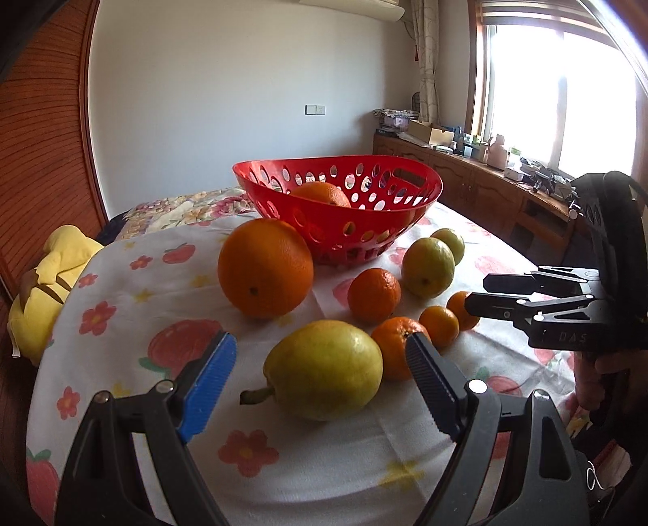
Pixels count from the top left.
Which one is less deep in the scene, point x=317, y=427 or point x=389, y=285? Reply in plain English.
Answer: Point x=317, y=427, it seems.
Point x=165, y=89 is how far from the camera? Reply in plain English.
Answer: The camera is 122.7 centimeters from point x=165, y=89.
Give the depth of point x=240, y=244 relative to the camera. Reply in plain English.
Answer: The depth is 17.0 centimeters.
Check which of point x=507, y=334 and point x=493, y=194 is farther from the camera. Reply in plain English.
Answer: Point x=493, y=194 is deeper.
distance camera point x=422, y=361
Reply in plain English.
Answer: Estimated at 9.2 centimeters.
